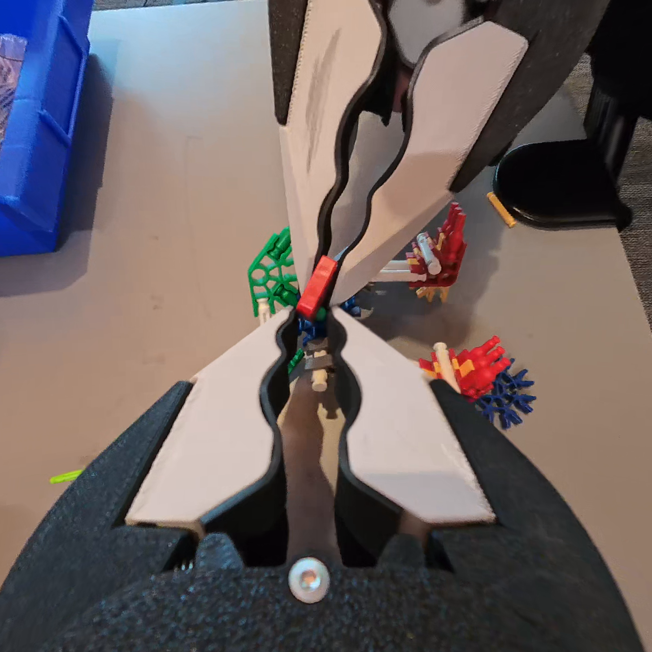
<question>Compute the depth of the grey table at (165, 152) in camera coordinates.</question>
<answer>25.2 centimeters.</answer>
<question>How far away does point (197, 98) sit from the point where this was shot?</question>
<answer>26.9 centimeters.</answer>
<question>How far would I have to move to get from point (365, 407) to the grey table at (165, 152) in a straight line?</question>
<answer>24.6 centimeters.</answer>
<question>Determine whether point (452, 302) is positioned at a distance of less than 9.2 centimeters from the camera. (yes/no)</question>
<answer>No.</answer>
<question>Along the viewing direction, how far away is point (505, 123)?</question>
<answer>11.2 centimeters.</answer>
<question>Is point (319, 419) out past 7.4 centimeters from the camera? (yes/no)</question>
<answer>Yes.</answer>
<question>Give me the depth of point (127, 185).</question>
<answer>24.2 centimeters.</answer>
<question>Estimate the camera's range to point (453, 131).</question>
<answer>11.6 centimeters.</answer>
